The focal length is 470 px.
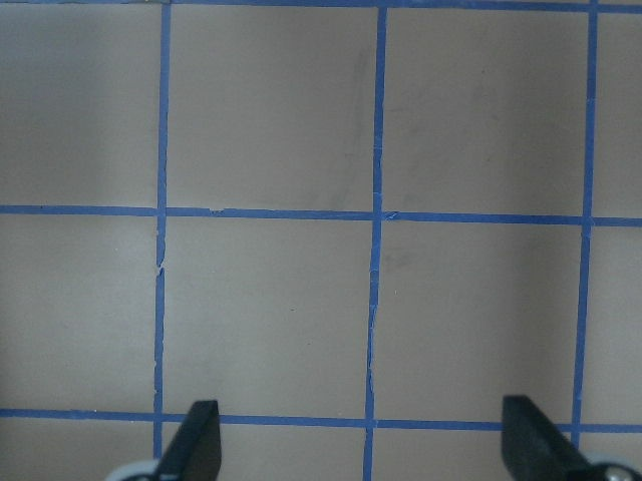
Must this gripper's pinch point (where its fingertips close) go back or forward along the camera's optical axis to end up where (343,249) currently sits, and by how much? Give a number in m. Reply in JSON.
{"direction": "forward", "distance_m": 0.370}

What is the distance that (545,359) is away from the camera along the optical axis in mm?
531

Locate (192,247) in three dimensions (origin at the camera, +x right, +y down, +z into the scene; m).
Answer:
(-0.149, 0.005, 0.531)

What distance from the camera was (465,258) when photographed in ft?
1.736

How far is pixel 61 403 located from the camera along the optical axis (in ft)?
1.762

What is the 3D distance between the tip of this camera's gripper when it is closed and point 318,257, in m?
0.373

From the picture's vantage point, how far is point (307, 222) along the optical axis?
1.737ft

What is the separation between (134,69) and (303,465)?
1.616 feet

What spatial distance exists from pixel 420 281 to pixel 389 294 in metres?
0.038

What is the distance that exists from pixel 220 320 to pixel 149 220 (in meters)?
0.139

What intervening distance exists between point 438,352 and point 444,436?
0.322ft

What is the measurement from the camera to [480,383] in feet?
1.747

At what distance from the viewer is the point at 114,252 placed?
0.532 metres

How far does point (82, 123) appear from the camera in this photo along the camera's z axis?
52.8 centimetres

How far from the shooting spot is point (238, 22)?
1.715 ft

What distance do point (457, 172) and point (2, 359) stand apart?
1.861ft

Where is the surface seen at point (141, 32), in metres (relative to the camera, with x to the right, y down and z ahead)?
(-0.204, -0.238, 0.524)

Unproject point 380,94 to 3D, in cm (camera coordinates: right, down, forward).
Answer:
(6.6, -16.7, 52.4)

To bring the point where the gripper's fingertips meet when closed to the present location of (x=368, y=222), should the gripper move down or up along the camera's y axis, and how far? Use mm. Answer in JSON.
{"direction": "up", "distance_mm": 80}

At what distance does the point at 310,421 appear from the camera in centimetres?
53.5

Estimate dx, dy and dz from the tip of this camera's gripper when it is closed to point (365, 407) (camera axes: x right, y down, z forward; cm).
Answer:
(3.8, 13.2, 37.4)

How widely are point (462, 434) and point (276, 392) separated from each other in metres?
0.220
